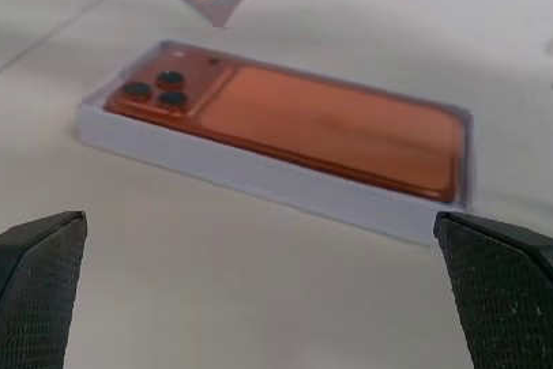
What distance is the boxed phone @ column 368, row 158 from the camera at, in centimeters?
From where the picture was taken, the boxed phone @ column 368, row 158 is about 22.6 cm away.
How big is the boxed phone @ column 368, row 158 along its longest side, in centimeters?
The span of the boxed phone @ column 368, row 158 along its longest direction is 17.6 cm.
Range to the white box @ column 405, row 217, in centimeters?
Measured from the camera, the white box @ column 405, row 217 is 21.5 cm away.
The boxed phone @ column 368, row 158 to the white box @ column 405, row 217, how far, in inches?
The distance from the boxed phone @ column 368, row 158 to the white box @ column 405, row 217 is 1.1 in.
